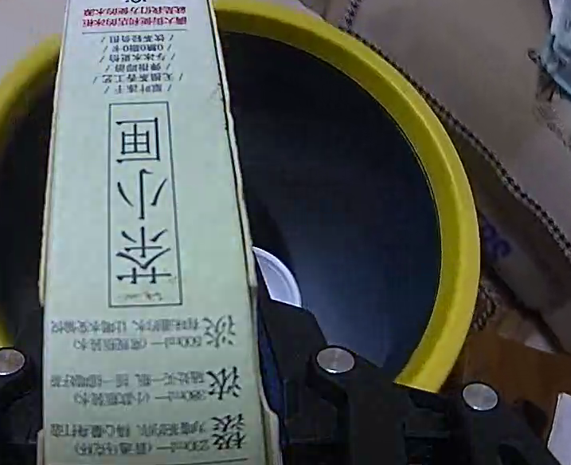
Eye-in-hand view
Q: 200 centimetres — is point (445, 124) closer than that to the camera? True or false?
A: true
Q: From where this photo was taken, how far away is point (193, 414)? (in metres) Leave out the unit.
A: 0.077
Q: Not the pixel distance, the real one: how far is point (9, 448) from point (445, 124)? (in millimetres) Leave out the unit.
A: 832
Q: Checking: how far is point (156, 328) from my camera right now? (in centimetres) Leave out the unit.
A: 8.2
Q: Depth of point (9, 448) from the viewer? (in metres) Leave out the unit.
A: 0.064
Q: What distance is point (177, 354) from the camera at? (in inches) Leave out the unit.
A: 3.2
